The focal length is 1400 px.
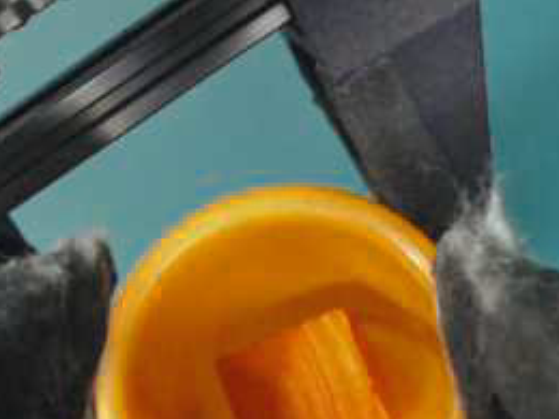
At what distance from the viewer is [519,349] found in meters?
0.12

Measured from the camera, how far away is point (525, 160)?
32.6 centimetres

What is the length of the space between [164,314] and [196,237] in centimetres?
1.0

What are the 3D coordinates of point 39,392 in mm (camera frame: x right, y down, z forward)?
(-22, 16, 126)

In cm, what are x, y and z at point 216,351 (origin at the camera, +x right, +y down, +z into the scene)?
(-0.8, 1.8, 17.8)

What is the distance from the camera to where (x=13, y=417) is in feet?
0.39

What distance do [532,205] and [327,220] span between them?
162mm

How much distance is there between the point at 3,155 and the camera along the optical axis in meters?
0.20

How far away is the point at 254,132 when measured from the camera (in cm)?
34.8

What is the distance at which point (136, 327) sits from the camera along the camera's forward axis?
16.6 cm

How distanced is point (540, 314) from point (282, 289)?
0.199 feet

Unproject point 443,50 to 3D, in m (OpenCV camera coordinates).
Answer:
(0.021, -0.020, 0.178)

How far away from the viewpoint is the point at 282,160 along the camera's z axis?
0.34 meters

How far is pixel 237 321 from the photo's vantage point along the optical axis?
179 mm

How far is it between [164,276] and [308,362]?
22mm

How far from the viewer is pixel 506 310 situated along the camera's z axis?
0.415 feet
